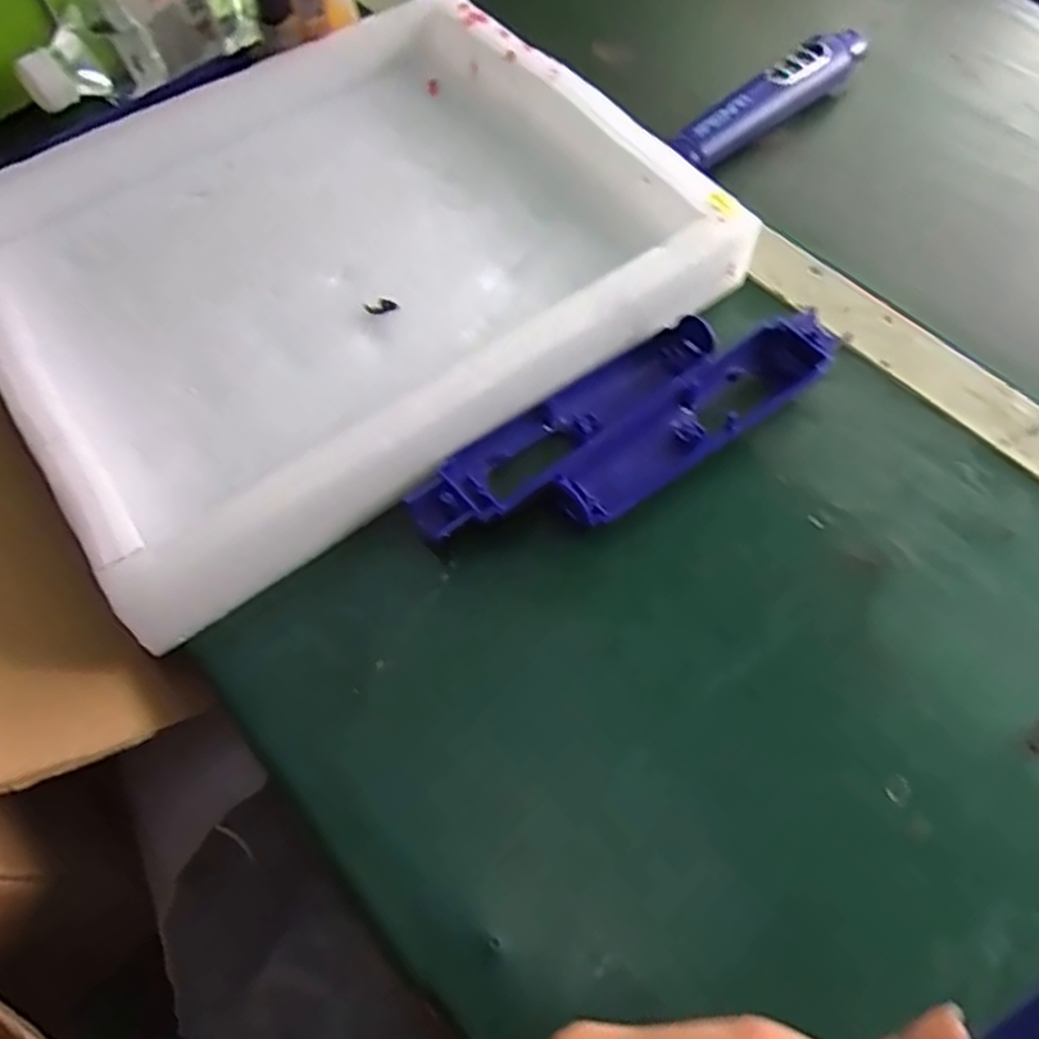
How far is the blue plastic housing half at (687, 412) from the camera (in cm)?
36.7
